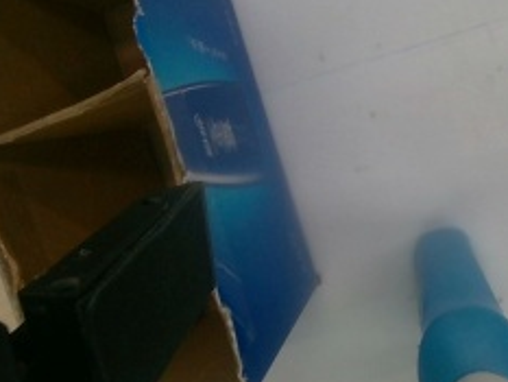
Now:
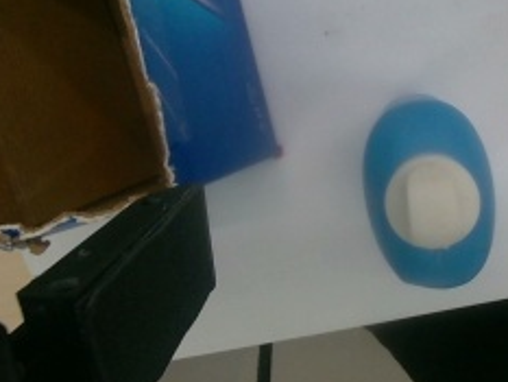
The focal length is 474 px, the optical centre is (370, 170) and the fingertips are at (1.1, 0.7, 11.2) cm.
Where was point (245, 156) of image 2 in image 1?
[294, 306]
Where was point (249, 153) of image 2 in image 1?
[297, 302]
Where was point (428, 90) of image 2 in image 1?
[456, 222]
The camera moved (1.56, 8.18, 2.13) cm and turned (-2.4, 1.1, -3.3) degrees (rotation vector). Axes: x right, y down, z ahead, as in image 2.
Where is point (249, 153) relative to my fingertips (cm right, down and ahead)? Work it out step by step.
Match in image 1: (297, 302)
Lens distortion: small
Corrected for the turn = (297, 302) rotated by (2.4, -1.1, 3.3) degrees = (282, 277)
Parallax in y = 277 - 153 = 124 px
Pixels from centre = 277 - 170 = 107 px
Depth = (focal length * move down - pixels from centre * move ahead) / parallax = (474 * 8.18 - 107 * 2.13) / 124 = (3877.32 - 227.91) / 124 = 3649.41 / 124 = 29.4 cm
Right of the camera = (x - centre x) * depth / focal length = (249 - 370) * 29.4 / 474 = -7.5 cm
Down from the camera = (y - centre y) * depth / focal length = (153 - 170) * 29.4 / 474 = -1.1 cm
From the fingertips = (right, down, depth) - fingertips = (-7.5, -1.1, 29.4) - (1.1, 0.7, 11.2) = (-8.6, -1.8, 18.2) cm
Between the fingers? no
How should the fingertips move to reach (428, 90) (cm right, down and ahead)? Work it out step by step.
Match in image 1: (456, 222)
Lens distortion: small
Corrected for the turn = (456, 222) rotated by (2.4, -1.1, 3.3) degrees = (444, 206)
Parallax in y = 206 - 90 = 116 px
Pixels from centre = 206 - 170 = 36 px
Depth = (focal length * move down - pixels from centre * move ahead) / parallax = (474 * 8.18 - 36 * 2.13) / 116 = (3877.32 - 76.68) / 116 = 3800.64 / 116 = 32.8 cm
Right of the camera = (x - centre x) * depth / focal length = (428 - 370) * 32.8 / 474 = 4.0 cm
Down from the camera = (y - centre y) * depth / focal length = (90 - 170) * 32.8 / 474 = -5.5 cm
From the fingertips = (right, down, depth) - fingertips = (4.0, -5.5, 32.8) - (1.1, 0.7, 11.2) = (2.9, -6.2, 21.6) cm
Between the fingers? no
